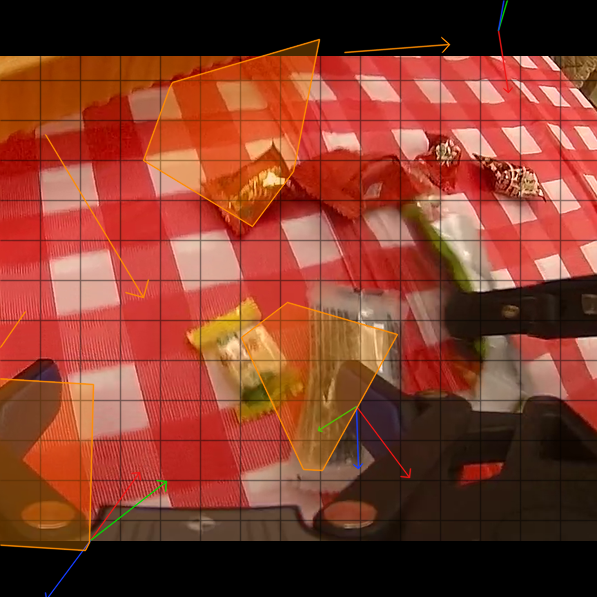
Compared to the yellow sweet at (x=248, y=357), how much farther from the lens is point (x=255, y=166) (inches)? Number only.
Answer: 1.6
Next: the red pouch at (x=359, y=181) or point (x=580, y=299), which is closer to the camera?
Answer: point (x=580, y=299)
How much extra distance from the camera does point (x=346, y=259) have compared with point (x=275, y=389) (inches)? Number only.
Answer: 1.9
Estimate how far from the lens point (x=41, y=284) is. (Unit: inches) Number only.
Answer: 8.0
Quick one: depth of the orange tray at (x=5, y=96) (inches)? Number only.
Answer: 7.9
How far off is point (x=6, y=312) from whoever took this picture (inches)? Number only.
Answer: 7.6
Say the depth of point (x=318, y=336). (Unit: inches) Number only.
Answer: 8.5
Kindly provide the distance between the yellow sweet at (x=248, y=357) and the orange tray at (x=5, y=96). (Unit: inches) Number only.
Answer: 6.6
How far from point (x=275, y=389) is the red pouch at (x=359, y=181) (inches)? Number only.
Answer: 4.3
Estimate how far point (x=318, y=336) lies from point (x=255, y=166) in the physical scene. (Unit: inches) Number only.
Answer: 3.6
